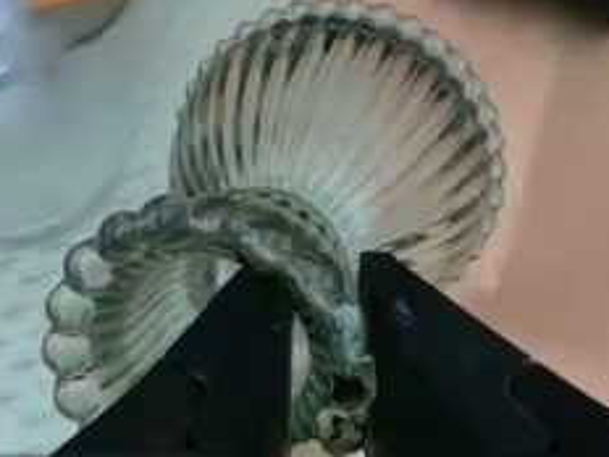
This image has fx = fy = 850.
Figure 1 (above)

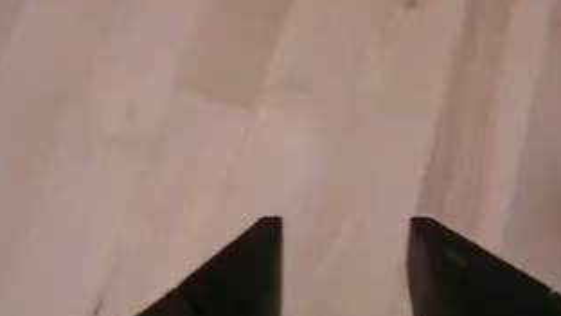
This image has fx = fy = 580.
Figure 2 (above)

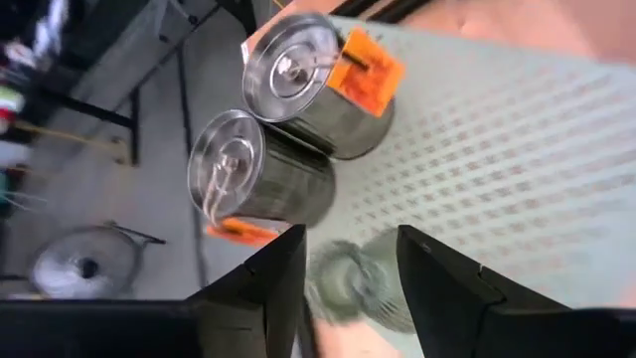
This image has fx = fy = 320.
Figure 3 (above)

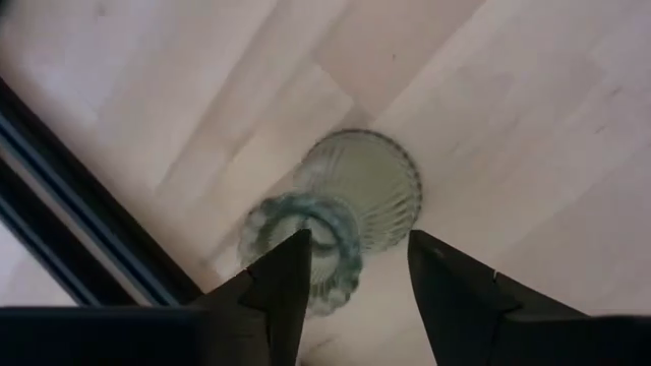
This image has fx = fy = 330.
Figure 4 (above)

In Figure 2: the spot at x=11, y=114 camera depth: 31 cm
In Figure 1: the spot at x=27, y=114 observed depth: 27 cm
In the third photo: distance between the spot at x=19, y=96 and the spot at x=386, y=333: 245 cm
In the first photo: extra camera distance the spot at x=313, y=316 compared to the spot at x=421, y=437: 2 cm
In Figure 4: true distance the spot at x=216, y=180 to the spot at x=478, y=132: 15 cm
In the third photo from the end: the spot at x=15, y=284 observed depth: 29 cm
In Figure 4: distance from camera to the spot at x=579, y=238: 16 cm
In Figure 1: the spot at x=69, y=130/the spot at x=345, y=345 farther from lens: the spot at x=69, y=130
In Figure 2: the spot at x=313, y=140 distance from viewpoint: 31 cm
